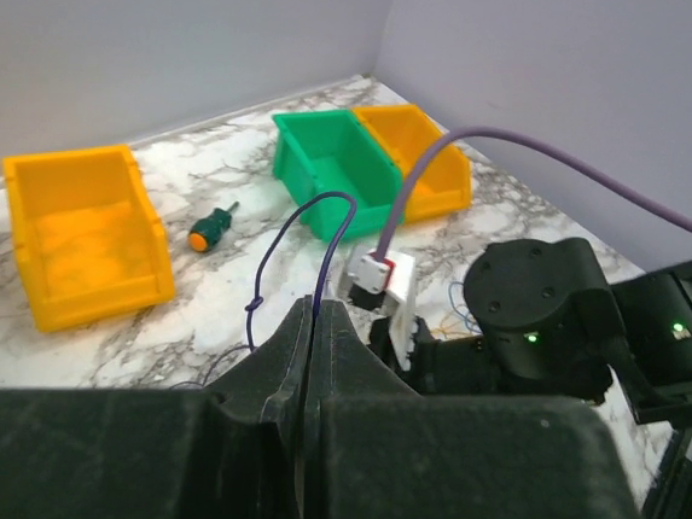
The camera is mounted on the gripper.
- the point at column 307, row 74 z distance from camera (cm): 81.1
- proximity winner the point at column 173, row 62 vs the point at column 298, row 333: point at column 298, row 333
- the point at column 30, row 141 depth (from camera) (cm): 54.2
